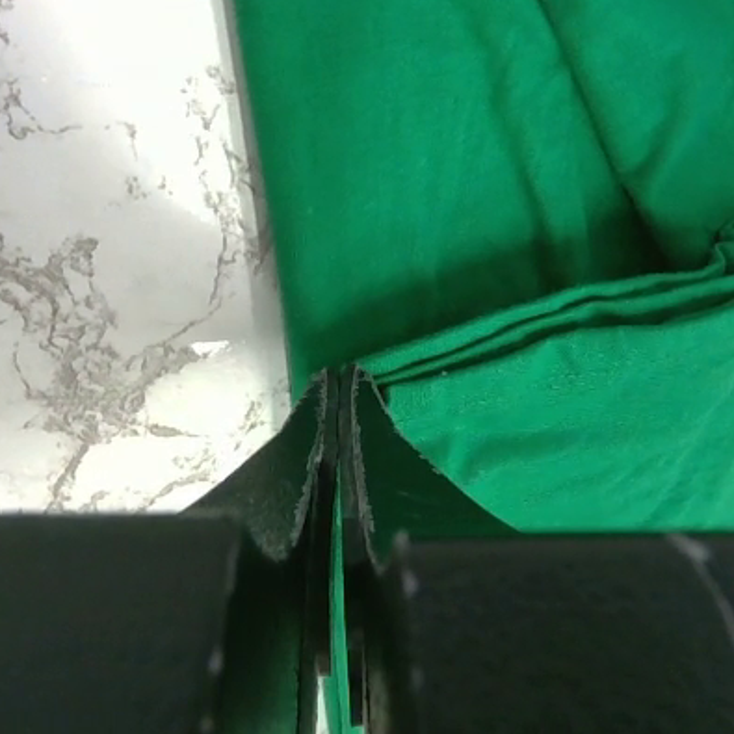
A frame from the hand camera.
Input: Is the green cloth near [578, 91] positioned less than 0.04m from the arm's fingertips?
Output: No
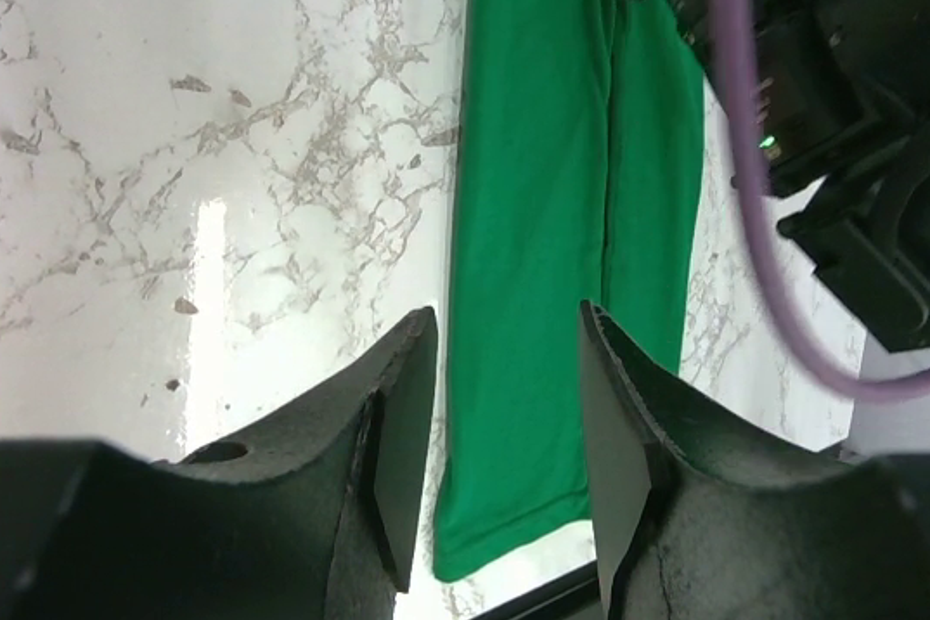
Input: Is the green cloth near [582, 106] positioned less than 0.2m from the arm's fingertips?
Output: No
